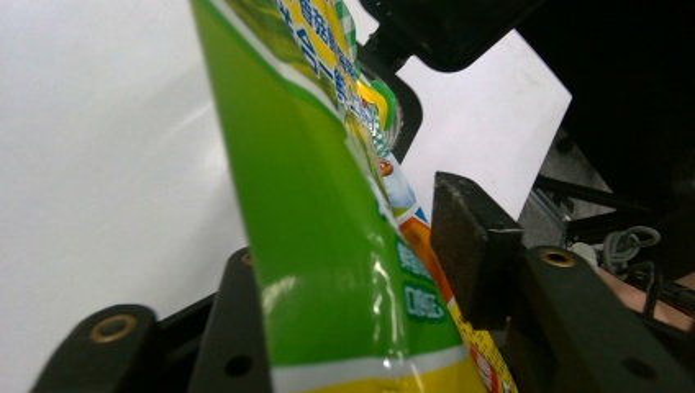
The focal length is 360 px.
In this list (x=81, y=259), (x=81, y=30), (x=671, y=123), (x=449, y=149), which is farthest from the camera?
(x=671, y=123)

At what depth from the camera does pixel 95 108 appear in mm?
196

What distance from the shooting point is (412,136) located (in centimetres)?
18.2

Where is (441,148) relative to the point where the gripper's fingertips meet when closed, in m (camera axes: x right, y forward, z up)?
(0.071, 0.192, 0.043)

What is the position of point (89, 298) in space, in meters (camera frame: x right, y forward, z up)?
(-0.126, 0.173, -0.050)

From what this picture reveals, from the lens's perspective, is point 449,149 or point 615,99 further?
point 615,99

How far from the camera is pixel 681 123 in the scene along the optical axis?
1.013 m

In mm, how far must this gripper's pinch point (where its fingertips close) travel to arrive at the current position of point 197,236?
133

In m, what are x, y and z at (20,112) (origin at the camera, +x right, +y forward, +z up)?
(-0.167, 0.180, 0.043)

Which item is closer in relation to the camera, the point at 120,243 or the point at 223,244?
the point at 120,243

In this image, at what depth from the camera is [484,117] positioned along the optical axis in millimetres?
338

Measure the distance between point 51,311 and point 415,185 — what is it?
0.764 feet

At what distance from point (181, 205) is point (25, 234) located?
69mm

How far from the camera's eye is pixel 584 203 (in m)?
1.441

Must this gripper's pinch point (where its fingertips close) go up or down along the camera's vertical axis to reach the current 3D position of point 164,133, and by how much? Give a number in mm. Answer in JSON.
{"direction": "up", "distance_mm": 39}

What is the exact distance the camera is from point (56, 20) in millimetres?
199

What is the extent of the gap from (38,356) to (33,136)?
0.350 ft

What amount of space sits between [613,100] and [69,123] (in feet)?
4.453

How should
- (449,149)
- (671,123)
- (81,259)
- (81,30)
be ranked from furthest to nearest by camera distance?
1. (671,123)
2. (449,149)
3. (81,30)
4. (81,259)

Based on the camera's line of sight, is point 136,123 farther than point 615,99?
No

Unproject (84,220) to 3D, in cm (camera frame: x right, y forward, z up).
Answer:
(-13.4, 18.0, -1.2)

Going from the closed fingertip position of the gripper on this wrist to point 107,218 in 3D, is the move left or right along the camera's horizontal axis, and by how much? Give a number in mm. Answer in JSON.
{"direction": "left", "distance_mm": 135}

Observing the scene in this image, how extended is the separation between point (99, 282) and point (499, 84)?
0.368m

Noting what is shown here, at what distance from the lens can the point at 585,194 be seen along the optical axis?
4.074ft

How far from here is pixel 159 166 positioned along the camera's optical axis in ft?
0.665

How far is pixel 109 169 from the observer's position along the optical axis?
0.627 ft

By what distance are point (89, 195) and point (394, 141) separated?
0.160 meters
